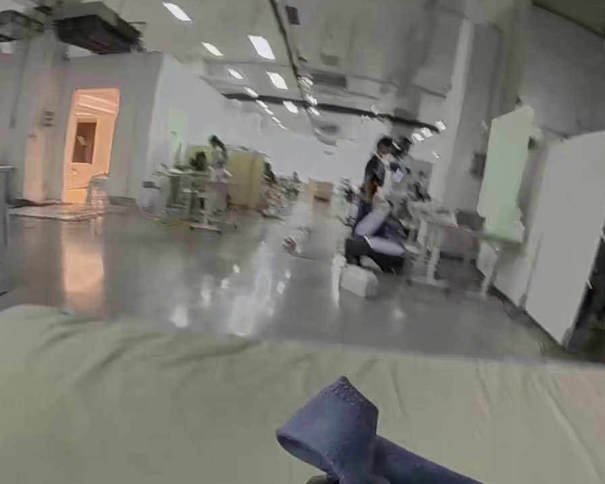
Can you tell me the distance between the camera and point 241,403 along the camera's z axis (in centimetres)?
60.8

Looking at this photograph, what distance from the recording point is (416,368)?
79.1 centimetres

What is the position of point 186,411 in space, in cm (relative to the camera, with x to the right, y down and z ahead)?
(-19.5, 26.6, 56.3)

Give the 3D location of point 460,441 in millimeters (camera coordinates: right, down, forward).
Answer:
(264, 331, 544)

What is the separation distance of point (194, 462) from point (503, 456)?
497 mm

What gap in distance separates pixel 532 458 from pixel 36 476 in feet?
2.546

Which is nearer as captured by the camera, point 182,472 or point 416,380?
point 182,472

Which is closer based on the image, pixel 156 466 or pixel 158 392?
pixel 156 466

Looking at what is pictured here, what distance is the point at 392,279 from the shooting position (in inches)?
121.31

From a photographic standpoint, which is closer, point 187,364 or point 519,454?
point 519,454

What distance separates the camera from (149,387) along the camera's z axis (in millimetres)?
615

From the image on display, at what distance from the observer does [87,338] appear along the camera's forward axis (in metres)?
0.755

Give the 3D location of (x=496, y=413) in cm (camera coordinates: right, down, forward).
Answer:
(38.1, 33.0, 63.3)

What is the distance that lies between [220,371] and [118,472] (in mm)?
307

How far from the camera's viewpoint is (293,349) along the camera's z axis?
833 mm

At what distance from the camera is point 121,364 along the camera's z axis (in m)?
0.675

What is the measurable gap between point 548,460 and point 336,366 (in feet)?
1.524

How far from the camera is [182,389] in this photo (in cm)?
62.3

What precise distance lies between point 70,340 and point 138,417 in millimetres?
330

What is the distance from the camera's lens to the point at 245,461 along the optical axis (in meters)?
0.471

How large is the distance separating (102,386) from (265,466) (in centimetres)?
33.8
